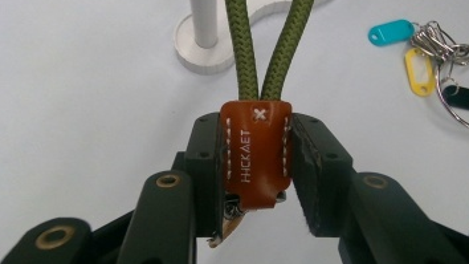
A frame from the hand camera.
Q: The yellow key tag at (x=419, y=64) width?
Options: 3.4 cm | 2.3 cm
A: 2.3 cm
